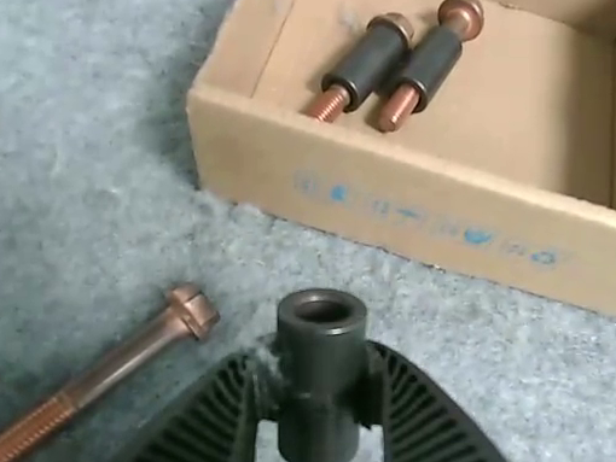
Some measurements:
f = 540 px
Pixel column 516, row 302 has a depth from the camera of 184 mm.
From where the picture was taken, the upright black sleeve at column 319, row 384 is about 108 mm away.
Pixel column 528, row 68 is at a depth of 240 mm.
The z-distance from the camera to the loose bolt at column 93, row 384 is 155 mm.
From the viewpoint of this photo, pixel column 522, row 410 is 166 mm away.
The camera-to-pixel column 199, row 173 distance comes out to 180 mm.
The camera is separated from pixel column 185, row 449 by 90 mm.
